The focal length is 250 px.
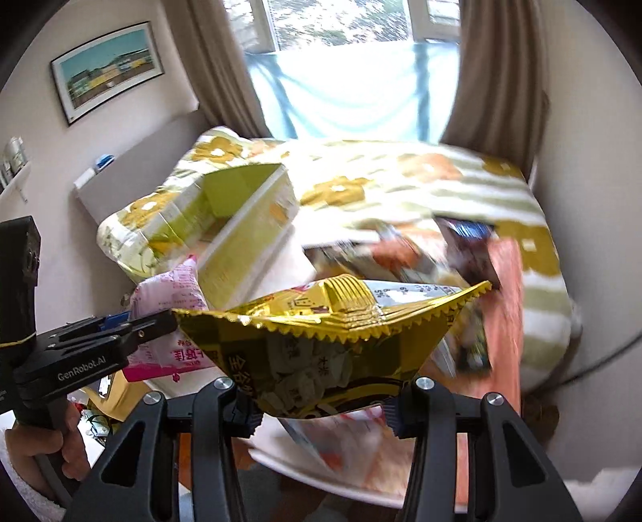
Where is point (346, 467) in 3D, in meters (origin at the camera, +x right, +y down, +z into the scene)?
(0.029, 0.219, 0.213)

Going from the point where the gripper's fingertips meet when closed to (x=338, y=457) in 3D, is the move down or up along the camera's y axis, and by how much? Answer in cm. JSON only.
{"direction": "down", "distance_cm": 17.2}

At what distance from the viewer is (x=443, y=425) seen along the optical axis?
0.06 metres

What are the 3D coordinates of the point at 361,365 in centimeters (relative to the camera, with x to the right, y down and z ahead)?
(1.2, 2.6, 6.7)

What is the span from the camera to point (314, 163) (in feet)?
3.66

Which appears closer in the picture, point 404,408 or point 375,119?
point 404,408

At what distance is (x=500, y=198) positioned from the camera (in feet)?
2.36

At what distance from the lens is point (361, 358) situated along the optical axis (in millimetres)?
65

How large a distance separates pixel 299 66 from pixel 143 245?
58.71 inches

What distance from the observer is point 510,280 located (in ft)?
0.94

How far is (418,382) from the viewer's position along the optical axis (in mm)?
79

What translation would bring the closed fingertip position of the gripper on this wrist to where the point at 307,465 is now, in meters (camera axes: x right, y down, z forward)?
(-0.017, 0.183, 0.090)

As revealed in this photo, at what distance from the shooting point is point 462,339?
275 millimetres

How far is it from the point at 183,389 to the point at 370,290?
368 millimetres

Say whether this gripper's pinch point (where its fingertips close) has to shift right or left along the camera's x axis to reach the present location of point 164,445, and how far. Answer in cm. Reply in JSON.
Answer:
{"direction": "left", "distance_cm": 4.8}

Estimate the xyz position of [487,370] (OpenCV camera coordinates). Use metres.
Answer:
(0.213, 0.124, 0.245)

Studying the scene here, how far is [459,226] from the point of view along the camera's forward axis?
1.088 feet

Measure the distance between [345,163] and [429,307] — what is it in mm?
1126

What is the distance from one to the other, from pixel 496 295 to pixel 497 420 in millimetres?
336

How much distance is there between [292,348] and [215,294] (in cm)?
30.1

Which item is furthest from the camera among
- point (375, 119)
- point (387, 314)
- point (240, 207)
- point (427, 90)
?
point (375, 119)

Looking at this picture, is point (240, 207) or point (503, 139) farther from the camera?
point (503, 139)

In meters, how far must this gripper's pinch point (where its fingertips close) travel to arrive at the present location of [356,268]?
0.20

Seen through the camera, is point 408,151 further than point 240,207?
Yes

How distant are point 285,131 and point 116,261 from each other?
141.7 centimetres

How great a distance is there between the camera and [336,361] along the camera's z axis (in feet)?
0.21

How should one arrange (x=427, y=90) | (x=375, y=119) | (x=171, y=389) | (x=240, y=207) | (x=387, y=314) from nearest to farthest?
(x=387, y=314) < (x=171, y=389) < (x=240, y=207) < (x=427, y=90) < (x=375, y=119)
